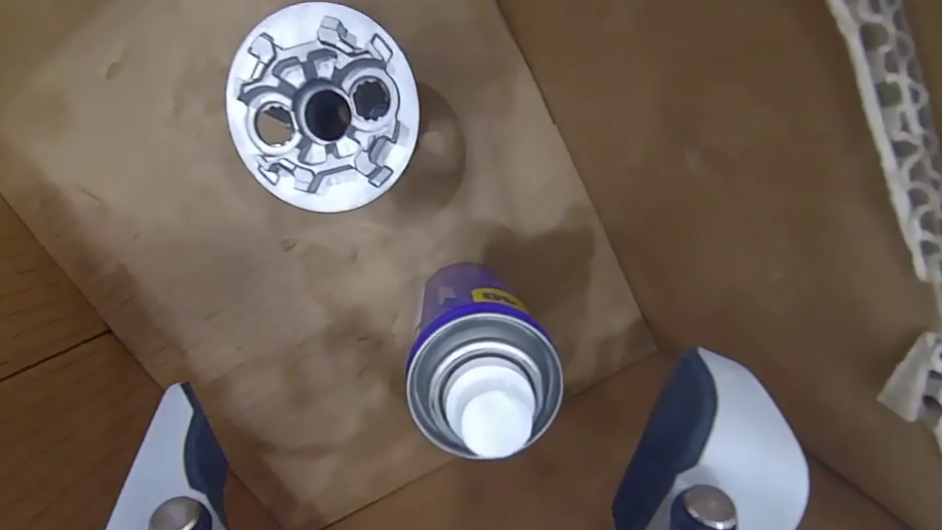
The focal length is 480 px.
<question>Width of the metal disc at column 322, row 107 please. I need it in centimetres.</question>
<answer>Best guess: 5.8 centimetres.</answer>
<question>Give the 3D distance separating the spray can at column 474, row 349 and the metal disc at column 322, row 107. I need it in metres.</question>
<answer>approx 0.089 metres</answer>
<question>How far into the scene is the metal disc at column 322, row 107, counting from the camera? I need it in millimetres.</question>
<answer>That's 144 millimetres.</answer>
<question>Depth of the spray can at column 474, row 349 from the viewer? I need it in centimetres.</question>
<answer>Looks like 12.1 centimetres.</answer>
